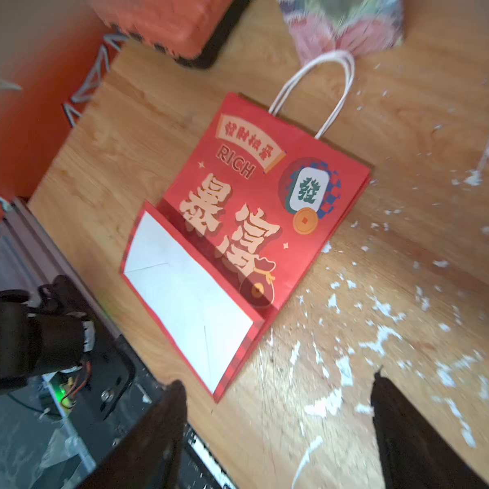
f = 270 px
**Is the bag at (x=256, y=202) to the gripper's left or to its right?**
Confirmed: left.

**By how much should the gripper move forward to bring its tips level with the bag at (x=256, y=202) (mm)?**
229 mm in the pointing direction.

